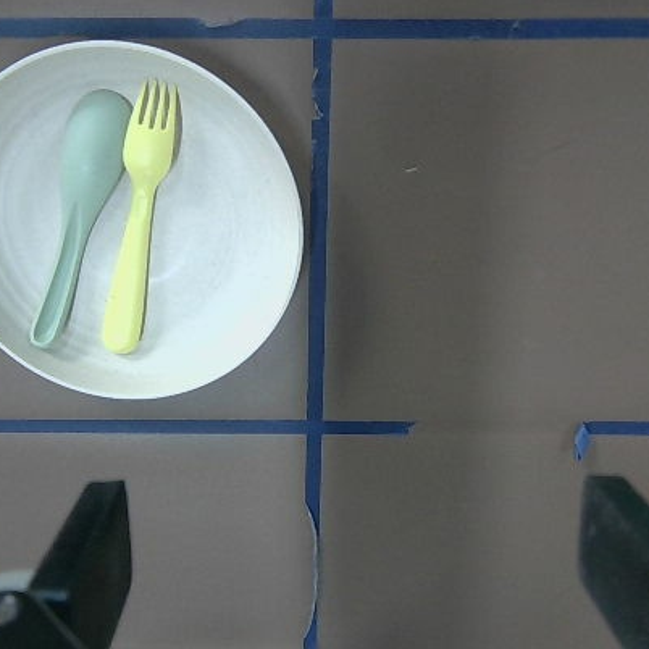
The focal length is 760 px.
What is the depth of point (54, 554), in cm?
11.5
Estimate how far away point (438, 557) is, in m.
0.51
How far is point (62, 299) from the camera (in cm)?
43.2
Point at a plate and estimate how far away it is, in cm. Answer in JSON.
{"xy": [223, 251], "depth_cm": 43.1}
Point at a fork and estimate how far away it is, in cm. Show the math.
Pixel: (138, 234)
Edges: (111, 351), (163, 83)
Span in the image = sqrt((163 - 111)^2 + (351 - 83)^2) = 273 px
Actual span ≈ 15.5 cm
Depth = focal length * actual span / span in the image = 760 * 15.5 / 273 = 43.2 cm
